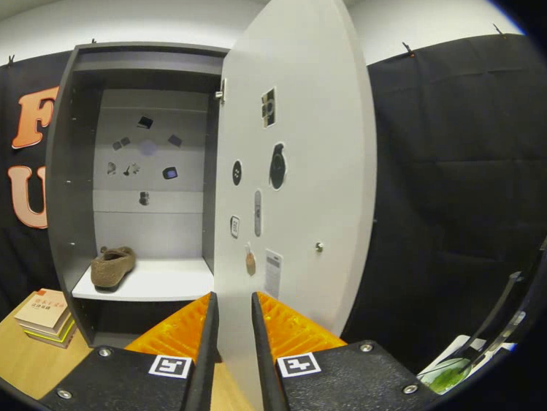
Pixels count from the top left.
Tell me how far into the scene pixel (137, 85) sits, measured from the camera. 51.5 cm.
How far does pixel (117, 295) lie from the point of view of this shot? 38.5 cm.
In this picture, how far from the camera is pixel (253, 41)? 25.3 cm.
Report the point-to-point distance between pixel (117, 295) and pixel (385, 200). 104.0 cm.
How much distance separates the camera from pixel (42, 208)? 59.7 cm.
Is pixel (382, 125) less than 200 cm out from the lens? Yes.
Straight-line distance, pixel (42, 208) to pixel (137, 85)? 65.5 cm.
